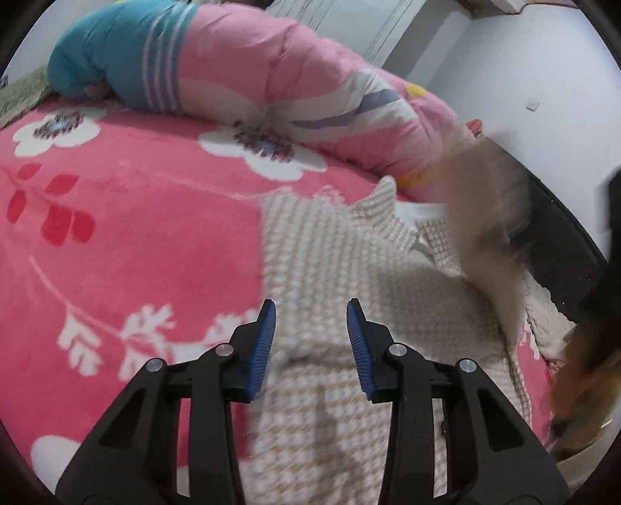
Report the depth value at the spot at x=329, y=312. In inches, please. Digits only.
7.5
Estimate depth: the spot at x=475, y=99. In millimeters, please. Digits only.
1364
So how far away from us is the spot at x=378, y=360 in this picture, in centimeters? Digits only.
7.4
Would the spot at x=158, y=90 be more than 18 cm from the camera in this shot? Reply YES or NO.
YES
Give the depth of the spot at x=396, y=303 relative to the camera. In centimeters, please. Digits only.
23.6
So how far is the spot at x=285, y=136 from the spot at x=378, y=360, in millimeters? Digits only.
493
